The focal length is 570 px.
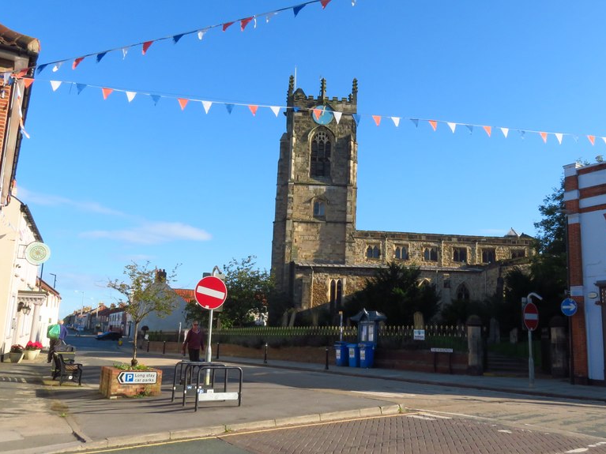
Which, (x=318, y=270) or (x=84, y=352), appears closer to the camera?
(x=84, y=352)

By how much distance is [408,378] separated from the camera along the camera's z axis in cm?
2048

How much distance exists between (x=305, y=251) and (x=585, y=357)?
129 feet

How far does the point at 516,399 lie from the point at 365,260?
142 feet

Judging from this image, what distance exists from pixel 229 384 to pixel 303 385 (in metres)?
2.17

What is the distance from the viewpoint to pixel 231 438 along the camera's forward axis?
28.0ft

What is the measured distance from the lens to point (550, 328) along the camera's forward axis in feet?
71.1

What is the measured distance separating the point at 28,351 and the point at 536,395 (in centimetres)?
2271

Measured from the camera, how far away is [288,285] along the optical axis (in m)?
55.3

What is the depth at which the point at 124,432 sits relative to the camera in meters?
8.57

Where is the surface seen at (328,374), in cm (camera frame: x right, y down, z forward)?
(102, 587, 2262)

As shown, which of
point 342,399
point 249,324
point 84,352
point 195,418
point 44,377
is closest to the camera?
point 195,418

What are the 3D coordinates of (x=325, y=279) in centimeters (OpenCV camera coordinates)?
(212, 502, 5393)

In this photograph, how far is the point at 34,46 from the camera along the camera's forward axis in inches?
391

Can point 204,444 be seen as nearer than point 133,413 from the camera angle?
Yes

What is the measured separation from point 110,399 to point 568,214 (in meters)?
16.2

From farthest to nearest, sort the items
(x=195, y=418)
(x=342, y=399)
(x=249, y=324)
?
(x=249, y=324) > (x=342, y=399) > (x=195, y=418)

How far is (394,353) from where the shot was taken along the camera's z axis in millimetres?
25786

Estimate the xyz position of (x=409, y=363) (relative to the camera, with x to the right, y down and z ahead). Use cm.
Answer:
(469, 600, 2481)

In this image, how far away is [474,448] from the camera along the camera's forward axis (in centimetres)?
772

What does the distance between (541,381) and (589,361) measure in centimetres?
200

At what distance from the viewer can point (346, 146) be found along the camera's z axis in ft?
196

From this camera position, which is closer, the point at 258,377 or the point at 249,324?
the point at 258,377
